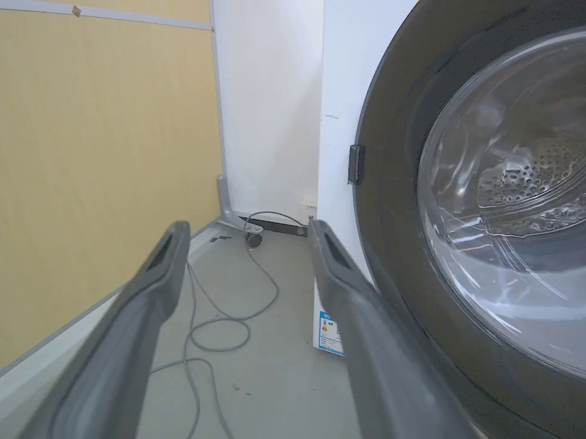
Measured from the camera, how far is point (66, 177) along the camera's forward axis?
62.2 cm

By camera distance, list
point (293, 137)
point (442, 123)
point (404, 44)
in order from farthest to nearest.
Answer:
point (293, 137)
point (442, 123)
point (404, 44)

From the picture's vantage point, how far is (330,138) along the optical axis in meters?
0.48

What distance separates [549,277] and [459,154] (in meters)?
0.23

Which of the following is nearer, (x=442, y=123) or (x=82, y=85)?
(x=442, y=123)

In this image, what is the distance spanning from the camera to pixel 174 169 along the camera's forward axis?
3.096 feet

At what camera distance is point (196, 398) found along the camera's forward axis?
62.3 centimetres

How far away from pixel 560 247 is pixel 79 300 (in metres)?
0.99

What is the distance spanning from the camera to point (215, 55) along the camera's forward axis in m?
1.01

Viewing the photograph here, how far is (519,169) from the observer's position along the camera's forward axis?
46.5cm

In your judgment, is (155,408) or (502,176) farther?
(155,408)

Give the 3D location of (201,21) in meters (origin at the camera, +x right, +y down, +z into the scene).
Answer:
(-0.296, -0.646, 0.917)

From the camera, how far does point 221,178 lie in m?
1.19

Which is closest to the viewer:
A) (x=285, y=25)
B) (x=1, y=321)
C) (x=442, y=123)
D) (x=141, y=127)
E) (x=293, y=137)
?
(x=442, y=123)

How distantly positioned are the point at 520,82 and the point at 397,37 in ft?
0.55

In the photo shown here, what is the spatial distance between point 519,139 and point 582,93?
83 millimetres

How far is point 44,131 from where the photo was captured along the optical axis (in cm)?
55.8

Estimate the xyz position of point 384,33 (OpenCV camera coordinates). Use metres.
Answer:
(0.121, -0.248, 0.401)

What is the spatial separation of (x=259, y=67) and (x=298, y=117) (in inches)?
8.66

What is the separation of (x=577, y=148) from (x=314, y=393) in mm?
613

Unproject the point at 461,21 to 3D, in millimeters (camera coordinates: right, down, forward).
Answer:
(191, -226, 347)

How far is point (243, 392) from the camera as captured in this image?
639 mm

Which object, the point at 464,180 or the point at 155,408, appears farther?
the point at 155,408
